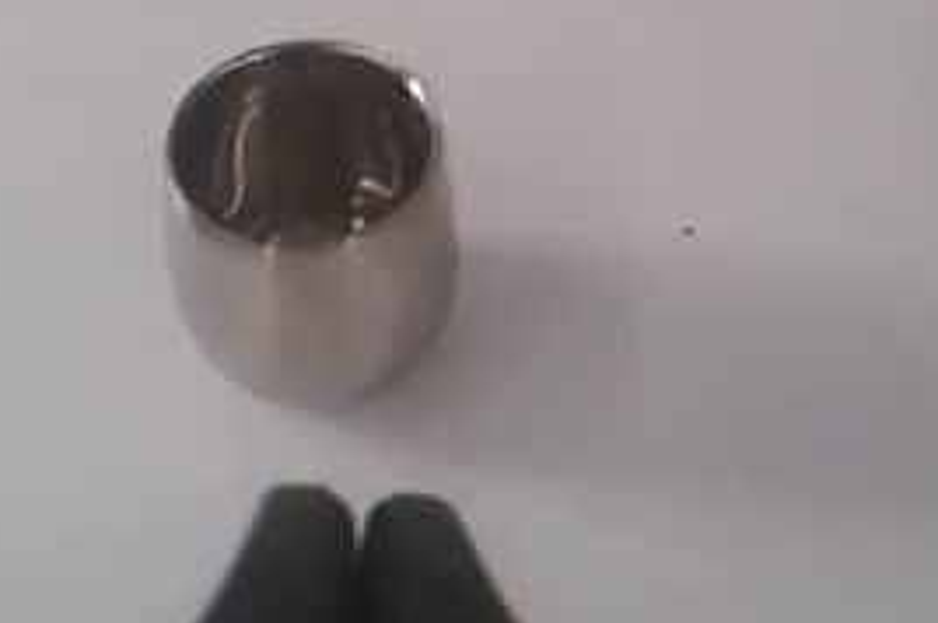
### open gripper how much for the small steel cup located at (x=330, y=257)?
71 millimetres

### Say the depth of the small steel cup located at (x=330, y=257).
403 millimetres

